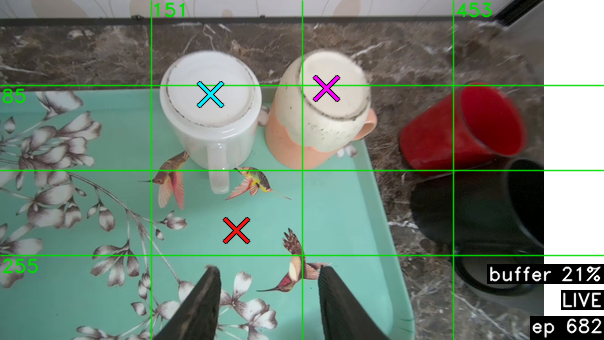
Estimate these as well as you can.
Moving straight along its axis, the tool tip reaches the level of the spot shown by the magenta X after 10.8 cm.
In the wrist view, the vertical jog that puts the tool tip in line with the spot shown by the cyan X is 7.0 cm up.
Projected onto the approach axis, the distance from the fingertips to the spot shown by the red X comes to 9.6 cm.
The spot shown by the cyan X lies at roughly 15.3 cm from the camera.
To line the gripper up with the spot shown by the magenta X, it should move 5.0 cm right and 7.4 cm up.
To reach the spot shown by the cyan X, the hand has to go left.
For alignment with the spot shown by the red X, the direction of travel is left.
